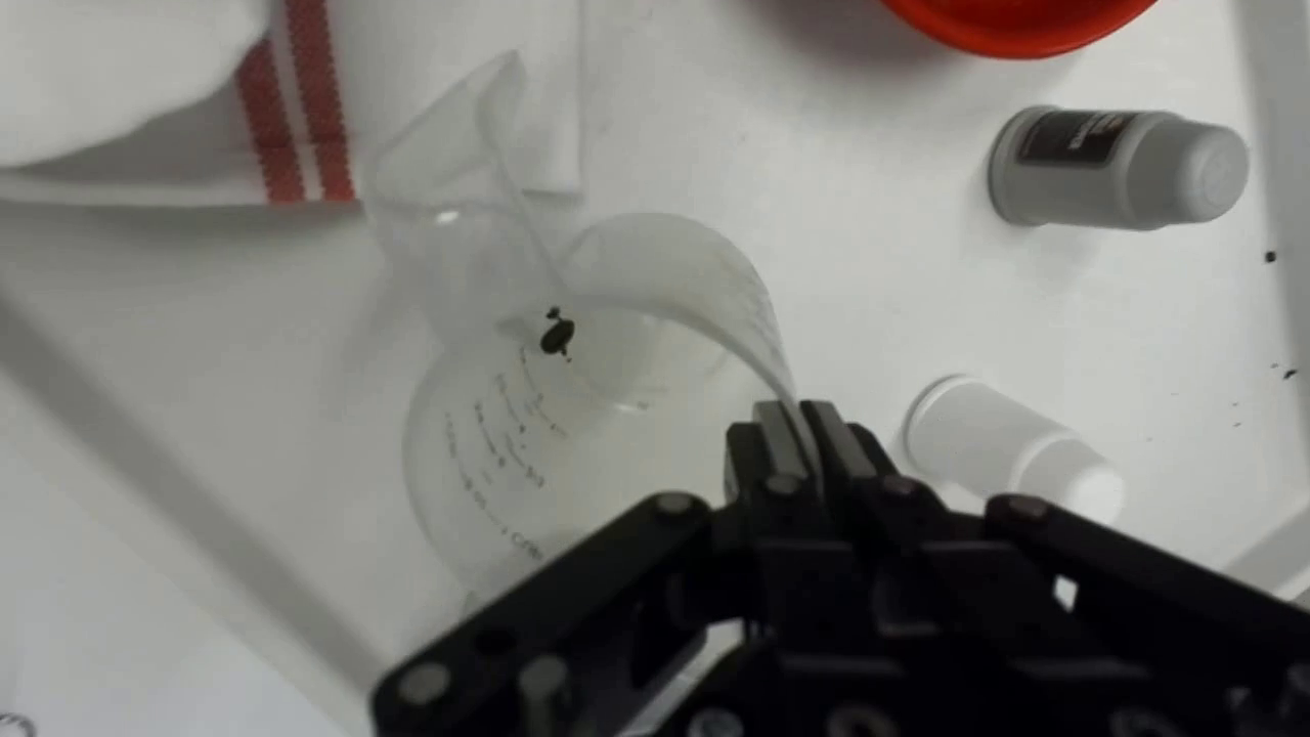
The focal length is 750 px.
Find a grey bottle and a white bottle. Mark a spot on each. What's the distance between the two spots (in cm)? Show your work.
Grey bottle: at (1085, 169), depth ~ 25.1 cm
White bottle: at (983, 441), depth ~ 28.4 cm
Offset in the image plane ~ 9.6 cm
Depth offset = 28.4 - 25.1 = 3.3 cm
Total distance = sqrt(offset in the image plane**2 + depth offset**2) = sqrt(9.6**2 + 3.3**2) = 10.2 cm
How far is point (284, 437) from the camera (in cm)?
23.6
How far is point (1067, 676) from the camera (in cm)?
8.0
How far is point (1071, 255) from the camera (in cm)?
31.0
